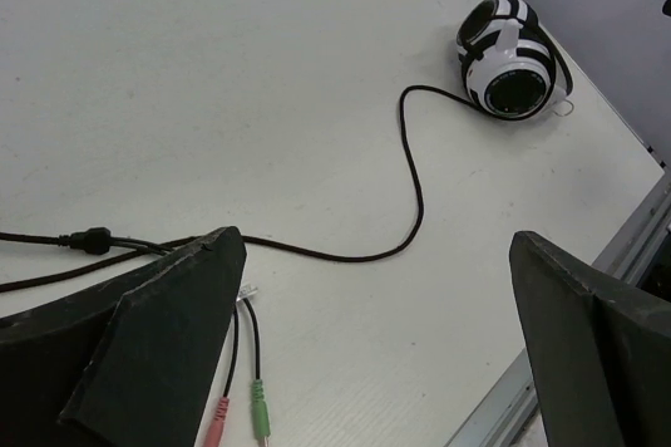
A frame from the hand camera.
**To close the gap between the pink plug and the headphones by moving only the headphones, which way should the arm slide it in the image, left or right? Return JSON.**
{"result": "left"}

**Suppose a hand presses on the camera-view right side of the headphones and shoves it sideways; will the headphones go toward the gripper or away from the gripper? Return JSON.**
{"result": "toward the gripper"}

**Suppose the photo is turned upside down. Does the pink plug end up nearer the bottom than the headphones? Return JSON.**
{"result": "no"}

**A time-of-flight sensor at the camera times light round trips. Which gives the shorter round trip: the headphones or the pink plug? Return JSON.**
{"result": "the pink plug"}

**If someone said the headphones is nearer the camera than the pink plug, would they be wrong or right? Return JSON.**
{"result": "wrong"}

